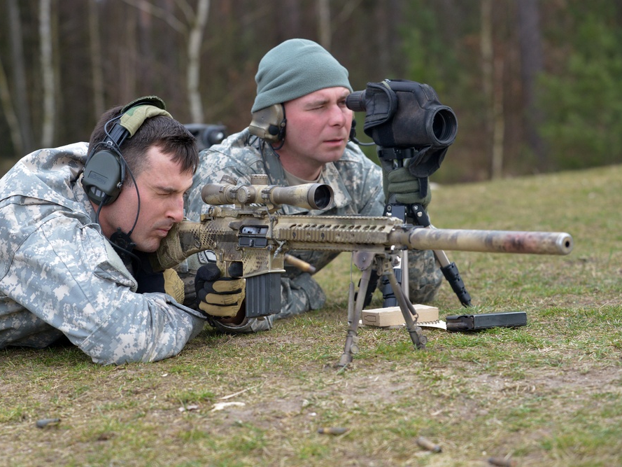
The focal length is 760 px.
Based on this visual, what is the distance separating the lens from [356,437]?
9.89ft

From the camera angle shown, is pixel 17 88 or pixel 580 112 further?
pixel 17 88

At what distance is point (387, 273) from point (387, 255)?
0.09 meters

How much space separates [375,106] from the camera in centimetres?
483

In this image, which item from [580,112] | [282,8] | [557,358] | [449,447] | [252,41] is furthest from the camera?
[252,41]

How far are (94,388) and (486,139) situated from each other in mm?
22644

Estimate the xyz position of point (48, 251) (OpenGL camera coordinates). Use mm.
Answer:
(-1372, -95, -3985)

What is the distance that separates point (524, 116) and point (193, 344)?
1782cm

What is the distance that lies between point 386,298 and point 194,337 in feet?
4.66

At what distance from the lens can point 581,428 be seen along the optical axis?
2910 millimetres

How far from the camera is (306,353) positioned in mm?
4250

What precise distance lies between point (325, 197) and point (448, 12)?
26.3 metres

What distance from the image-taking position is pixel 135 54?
23.2 meters

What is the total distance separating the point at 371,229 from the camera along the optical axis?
3.77 metres

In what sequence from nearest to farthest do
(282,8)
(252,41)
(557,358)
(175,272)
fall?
(557,358), (175,272), (282,8), (252,41)

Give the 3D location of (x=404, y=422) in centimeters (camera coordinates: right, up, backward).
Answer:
(38, -77, -310)

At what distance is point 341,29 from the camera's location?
2957cm

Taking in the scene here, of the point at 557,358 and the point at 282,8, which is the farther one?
the point at 282,8

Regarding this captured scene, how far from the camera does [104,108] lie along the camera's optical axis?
26.6m

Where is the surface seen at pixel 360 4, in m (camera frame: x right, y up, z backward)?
(1.94, 8.96, -29.90)

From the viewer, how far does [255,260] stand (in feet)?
14.3

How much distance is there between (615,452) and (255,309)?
86.0 inches

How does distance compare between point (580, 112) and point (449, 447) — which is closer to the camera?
point (449, 447)
